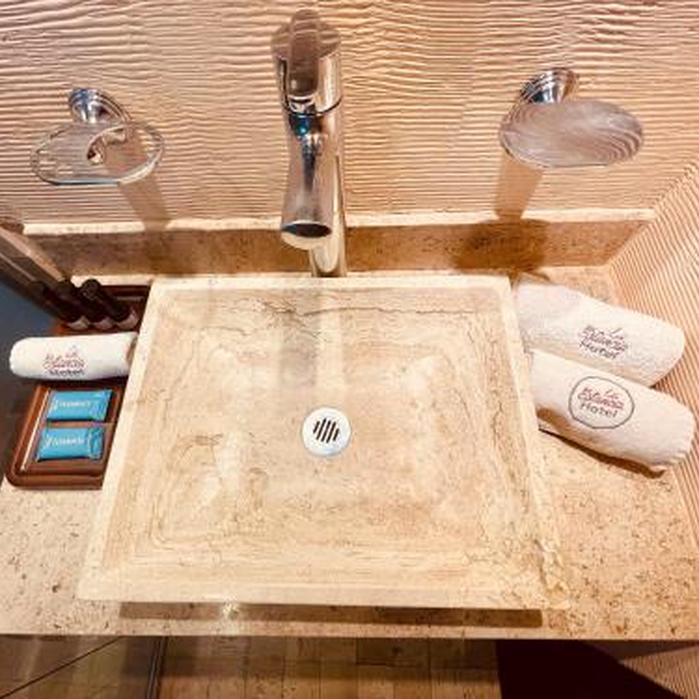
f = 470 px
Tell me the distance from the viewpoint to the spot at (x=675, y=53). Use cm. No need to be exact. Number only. 38
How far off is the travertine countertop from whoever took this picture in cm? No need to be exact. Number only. 46
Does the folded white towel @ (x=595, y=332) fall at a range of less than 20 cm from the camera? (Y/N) N
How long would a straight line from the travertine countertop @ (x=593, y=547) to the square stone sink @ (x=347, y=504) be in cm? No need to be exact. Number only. 24
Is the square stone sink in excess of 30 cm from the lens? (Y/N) Y
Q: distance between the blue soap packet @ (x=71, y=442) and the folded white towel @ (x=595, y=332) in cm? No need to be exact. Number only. 55
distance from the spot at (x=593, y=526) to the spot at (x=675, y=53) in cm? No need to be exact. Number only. 43
